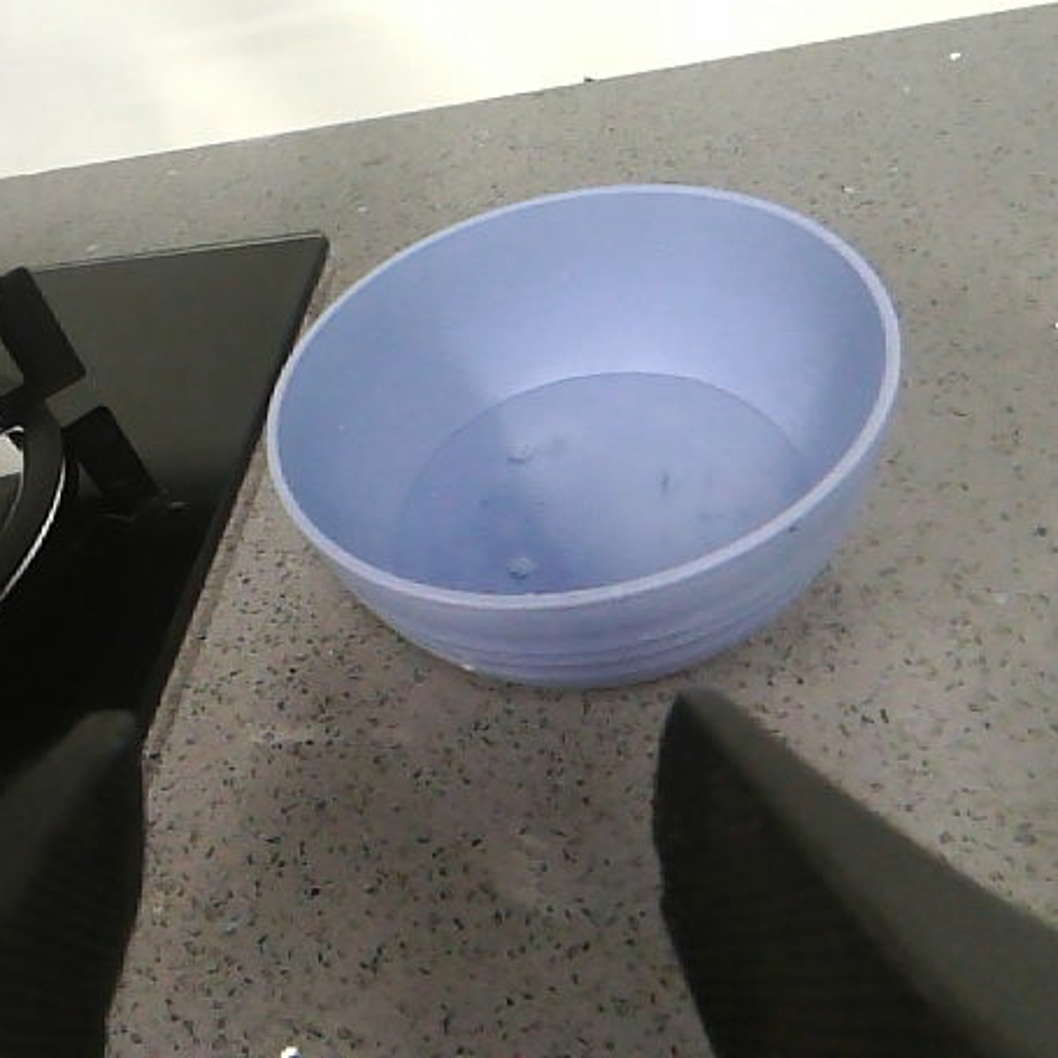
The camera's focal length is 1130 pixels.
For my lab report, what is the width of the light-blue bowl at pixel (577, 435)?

About 13.8 centimeters across.

